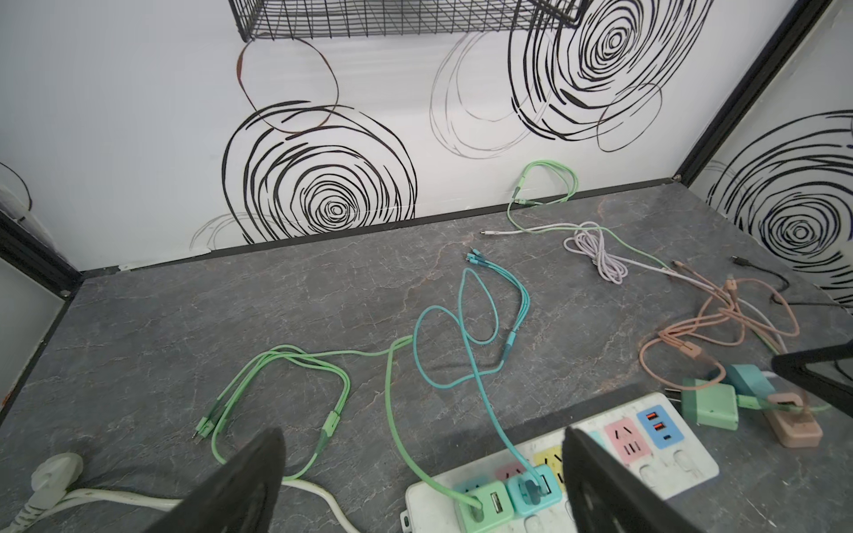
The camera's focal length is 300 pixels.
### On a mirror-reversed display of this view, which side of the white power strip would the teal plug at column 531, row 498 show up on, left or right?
right

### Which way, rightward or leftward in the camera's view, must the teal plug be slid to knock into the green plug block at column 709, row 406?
rightward

